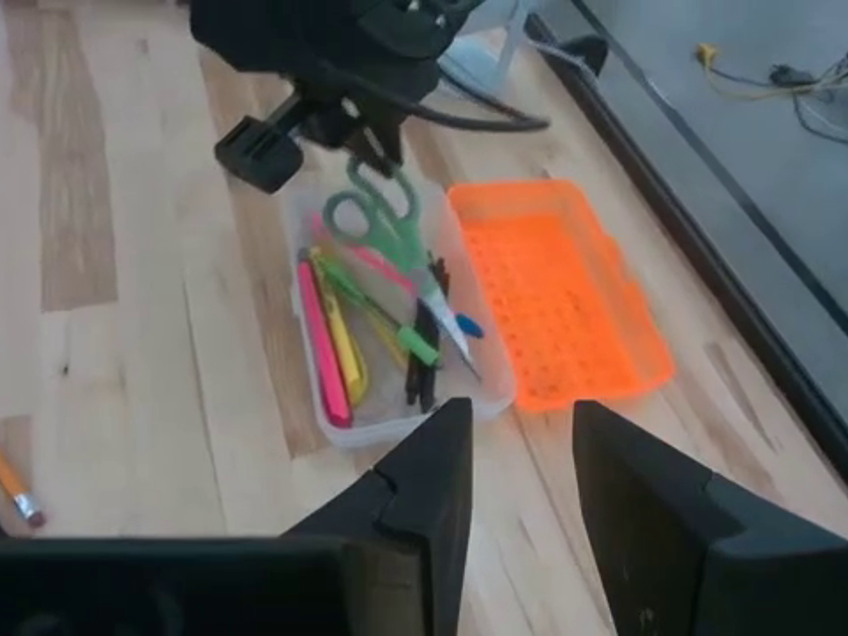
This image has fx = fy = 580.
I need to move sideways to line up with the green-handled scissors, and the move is 7.1 cm to the left.
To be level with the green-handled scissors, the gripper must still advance 33.7 cm.
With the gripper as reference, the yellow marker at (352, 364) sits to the left.
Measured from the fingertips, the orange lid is 36.9 cm away.
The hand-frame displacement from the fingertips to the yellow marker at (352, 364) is 9.2 cm to the left, 10.9 cm down and 26.4 cm forward.
